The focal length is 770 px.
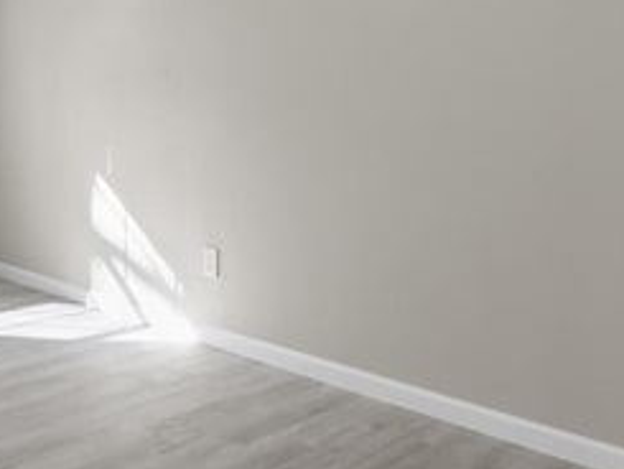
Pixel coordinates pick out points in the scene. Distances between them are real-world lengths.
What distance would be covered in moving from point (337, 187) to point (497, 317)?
2.64ft

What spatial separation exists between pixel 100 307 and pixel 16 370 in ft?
3.75

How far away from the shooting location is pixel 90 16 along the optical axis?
424 centimetres

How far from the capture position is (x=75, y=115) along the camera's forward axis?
4.43 metres

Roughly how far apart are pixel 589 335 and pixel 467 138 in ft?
2.54

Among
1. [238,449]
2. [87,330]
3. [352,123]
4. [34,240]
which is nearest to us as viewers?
[238,449]

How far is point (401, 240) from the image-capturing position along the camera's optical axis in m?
3.26

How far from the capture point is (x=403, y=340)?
10.9 ft

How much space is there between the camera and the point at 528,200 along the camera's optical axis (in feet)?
9.74

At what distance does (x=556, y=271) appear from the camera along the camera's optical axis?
2946 mm

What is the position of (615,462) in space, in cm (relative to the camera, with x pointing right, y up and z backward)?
(94, -71, -290)

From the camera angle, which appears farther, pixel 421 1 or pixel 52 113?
pixel 52 113

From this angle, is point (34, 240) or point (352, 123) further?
point (34, 240)

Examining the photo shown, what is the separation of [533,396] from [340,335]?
2.59 ft

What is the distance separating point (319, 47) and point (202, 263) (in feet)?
4.13

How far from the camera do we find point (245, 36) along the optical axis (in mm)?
3590

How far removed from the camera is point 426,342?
3262mm

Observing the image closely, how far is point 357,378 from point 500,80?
1350 millimetres

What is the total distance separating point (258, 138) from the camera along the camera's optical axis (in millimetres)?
3620

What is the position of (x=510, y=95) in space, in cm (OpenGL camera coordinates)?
(70, 52, -295)

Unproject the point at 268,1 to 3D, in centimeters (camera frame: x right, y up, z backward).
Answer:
(-20, 108, -349)

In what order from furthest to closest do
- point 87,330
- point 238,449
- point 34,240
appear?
point 34,240 > point 87,330 > point 238,449

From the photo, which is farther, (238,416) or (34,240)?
(34,240)
